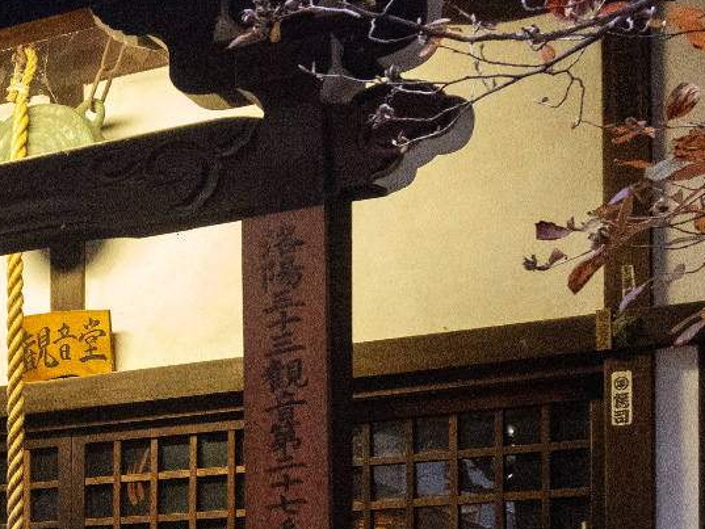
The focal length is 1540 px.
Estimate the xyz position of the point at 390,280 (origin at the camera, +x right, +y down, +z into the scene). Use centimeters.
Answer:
(16, 7, 682)

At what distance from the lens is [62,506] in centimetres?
741

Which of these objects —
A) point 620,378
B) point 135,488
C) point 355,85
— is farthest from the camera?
point 135,488

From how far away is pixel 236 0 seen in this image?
16.4ft

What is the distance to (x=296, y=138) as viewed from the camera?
4.91 m

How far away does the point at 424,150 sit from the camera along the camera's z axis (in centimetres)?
482

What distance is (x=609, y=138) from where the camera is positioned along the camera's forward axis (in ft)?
20.8

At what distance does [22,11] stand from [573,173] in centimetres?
237

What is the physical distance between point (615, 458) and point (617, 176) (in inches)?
43.5

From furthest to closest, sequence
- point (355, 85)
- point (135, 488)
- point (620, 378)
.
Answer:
point (135, 488), point (620, 378), point (355, 85)

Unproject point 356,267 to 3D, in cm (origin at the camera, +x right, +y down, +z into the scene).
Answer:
(1, 1, 688)

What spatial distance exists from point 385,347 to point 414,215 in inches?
23.3

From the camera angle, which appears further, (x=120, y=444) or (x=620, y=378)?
(x=120, y=444)

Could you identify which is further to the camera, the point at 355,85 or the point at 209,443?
the point at 209,443

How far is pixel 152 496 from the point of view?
7227mm

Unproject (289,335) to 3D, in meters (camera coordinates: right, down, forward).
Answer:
(-0.20, 0.22, 4.81)

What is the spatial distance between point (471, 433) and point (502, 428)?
139mm

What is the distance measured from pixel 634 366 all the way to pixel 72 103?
3143mm

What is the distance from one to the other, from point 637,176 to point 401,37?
1.73 m

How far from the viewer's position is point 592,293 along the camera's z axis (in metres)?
6.27

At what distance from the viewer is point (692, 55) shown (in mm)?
6235

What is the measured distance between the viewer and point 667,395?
6114 millimetres
